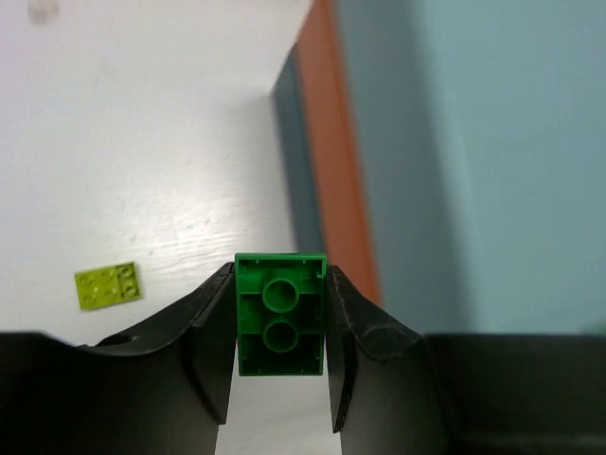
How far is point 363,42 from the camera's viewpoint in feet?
0.684

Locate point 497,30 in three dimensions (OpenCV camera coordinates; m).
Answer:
(0.080, -0.080, 0.146)

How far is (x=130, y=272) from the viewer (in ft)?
1.010

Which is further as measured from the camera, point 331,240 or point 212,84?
point 212,84

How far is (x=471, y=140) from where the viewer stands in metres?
0.141

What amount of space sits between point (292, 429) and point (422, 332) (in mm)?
219

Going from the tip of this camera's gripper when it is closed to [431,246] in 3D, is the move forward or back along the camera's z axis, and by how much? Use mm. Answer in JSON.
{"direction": "forward", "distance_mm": 21}

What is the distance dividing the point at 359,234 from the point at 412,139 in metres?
0.080

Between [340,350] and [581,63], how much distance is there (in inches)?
6.51

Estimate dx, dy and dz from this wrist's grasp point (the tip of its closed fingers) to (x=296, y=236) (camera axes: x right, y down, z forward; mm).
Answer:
(6, -12, 211)

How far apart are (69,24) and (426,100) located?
326mm

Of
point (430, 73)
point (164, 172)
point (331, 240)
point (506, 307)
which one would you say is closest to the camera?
point (506, 307)

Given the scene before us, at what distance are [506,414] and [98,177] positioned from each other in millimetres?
349

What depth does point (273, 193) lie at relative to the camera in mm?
359

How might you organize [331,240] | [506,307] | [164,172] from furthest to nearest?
[164,172] → [331,240] → [506,307]

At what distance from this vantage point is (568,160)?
15.2 cm

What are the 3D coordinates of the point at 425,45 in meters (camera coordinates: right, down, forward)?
(0.056, -0.080, 0.159)

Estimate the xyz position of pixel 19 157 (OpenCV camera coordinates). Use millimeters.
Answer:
(-228, -60, 303)

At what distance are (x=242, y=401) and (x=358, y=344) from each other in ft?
0.987

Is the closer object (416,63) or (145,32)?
(416,63)

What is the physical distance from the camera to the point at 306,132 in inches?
12.52

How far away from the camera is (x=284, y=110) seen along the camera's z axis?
14.53 inches

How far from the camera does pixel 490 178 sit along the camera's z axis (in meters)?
0.141

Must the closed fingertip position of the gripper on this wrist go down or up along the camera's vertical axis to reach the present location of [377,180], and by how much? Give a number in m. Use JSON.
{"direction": "up", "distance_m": 0.045}

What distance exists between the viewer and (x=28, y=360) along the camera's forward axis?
0.036 metres

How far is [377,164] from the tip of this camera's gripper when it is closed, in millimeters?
96

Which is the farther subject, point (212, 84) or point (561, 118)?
point (212, 84)
